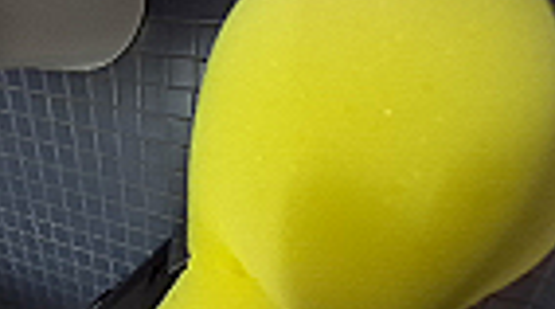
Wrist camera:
Q: what is distance of the surface at column 60, row 267 to the camera
[A] 0.825 m [B] 0.428 m
A: [A] 0.825 m
Q: Please compute the straight-line distance between the surface at column 64, row 103 and the surface at column 41, row 256.
[A] 0.445 m [B] 1.936 m [C] 0.928 m
A: [A] 0.445 m
Q: Tell me which of the surface at column 209, row 1 and the surface at column 13, row 256 sits nearer to the lens.
[A] the surface at column 13, row 256 [B] the surface at column 209, row 1
A: [B] the surface at column 209, row 1
